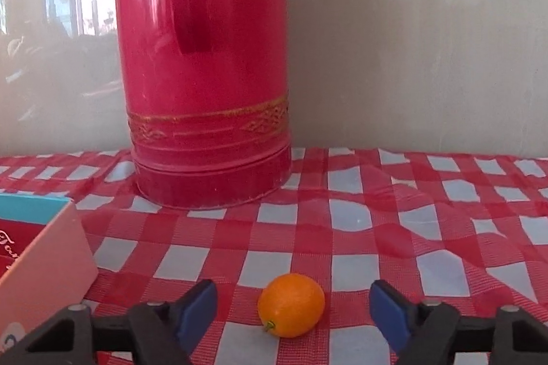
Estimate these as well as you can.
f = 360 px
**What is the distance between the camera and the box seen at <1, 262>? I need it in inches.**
8.2 in.

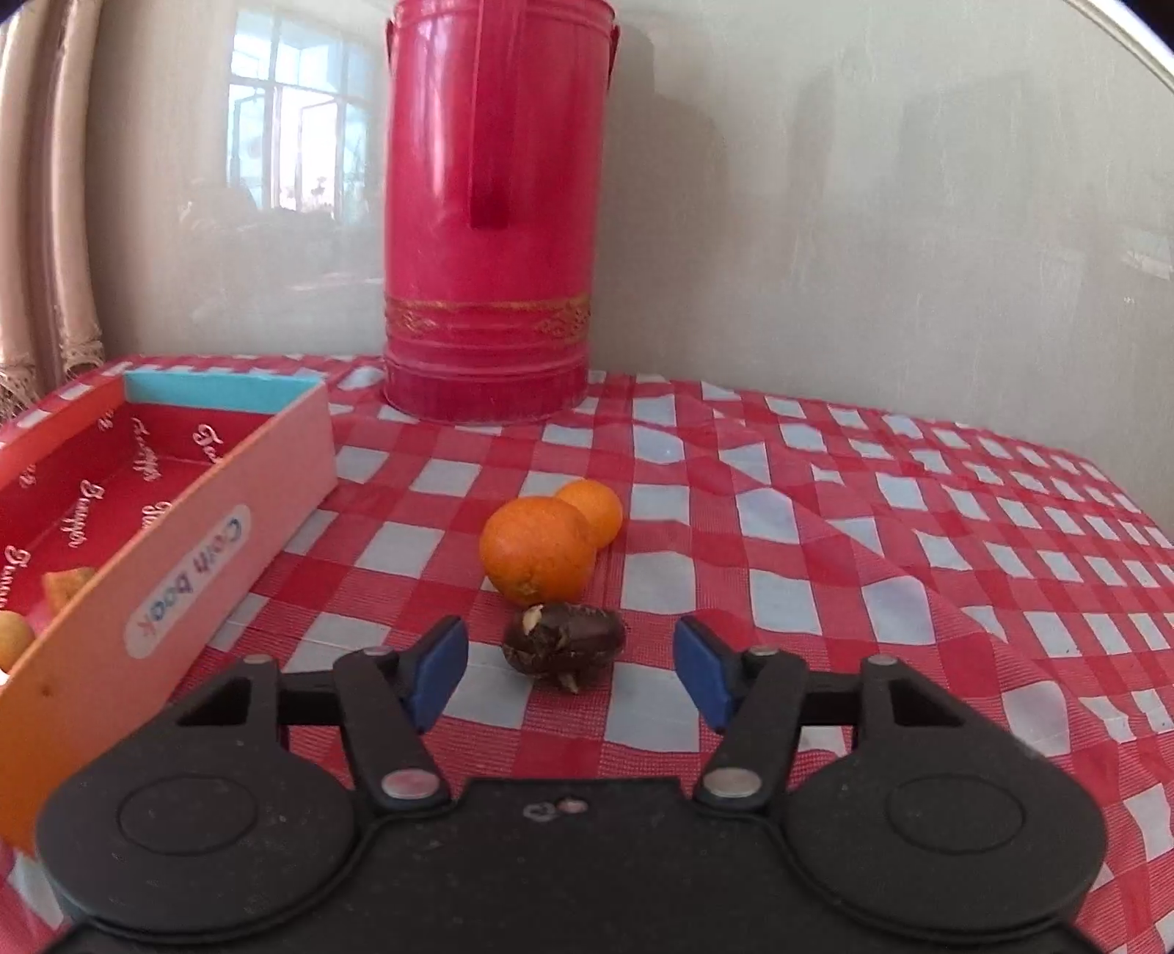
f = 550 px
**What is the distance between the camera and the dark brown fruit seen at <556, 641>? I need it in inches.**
6.1 in.

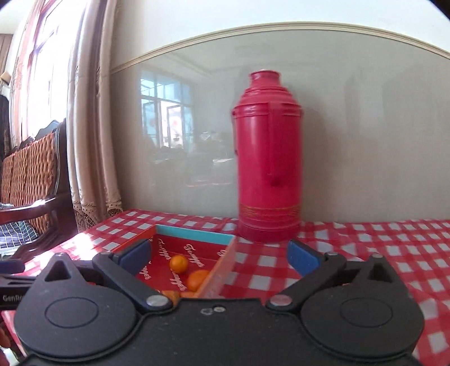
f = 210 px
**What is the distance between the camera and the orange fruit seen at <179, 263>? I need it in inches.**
13.0 in.

